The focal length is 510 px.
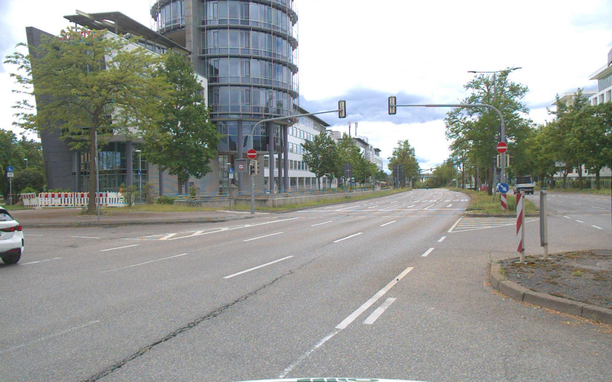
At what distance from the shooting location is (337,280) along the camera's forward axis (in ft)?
29.2

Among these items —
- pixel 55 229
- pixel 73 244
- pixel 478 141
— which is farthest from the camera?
pixel 478 141

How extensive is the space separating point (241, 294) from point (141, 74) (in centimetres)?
2503

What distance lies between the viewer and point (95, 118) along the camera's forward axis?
93.2ft

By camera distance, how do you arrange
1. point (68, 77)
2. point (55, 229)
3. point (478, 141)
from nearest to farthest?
point (55, 229)
point (68, 77)
point (478, 141)

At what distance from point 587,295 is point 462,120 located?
45.0 meters

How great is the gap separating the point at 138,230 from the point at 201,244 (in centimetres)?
801

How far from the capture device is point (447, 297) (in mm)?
7306

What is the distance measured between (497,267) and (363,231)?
9.52m

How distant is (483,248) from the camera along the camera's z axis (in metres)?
12.6

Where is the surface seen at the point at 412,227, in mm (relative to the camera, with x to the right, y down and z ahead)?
(3825, 1426, 19294)

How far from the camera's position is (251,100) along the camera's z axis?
219 ft

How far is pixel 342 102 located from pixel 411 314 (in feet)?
81.7

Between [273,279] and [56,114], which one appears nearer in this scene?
[273,279]

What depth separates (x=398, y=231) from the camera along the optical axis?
18169 millimetres

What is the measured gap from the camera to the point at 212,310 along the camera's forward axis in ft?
22.9

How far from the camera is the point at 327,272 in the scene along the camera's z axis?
9.70 meters

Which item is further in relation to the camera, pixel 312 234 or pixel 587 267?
pixel 312 234

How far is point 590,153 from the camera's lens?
213ft

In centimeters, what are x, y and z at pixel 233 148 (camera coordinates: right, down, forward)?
(-1018, -498, 6770)

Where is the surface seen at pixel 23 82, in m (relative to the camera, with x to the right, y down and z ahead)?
(-15.49, -5.42, 27.73)

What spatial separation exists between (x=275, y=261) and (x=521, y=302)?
576cm
